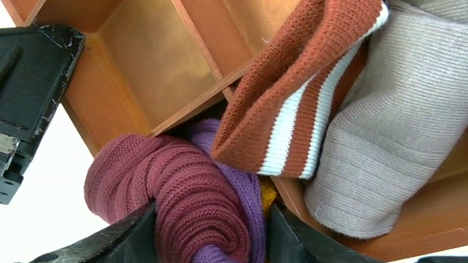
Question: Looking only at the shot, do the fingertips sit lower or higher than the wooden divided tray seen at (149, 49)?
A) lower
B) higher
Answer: A

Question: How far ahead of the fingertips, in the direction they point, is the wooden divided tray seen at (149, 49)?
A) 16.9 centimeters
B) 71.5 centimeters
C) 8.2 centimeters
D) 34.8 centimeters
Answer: C

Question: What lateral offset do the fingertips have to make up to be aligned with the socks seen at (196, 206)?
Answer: 0.6 centimeters left.

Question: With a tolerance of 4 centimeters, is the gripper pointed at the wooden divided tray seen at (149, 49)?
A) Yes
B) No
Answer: B

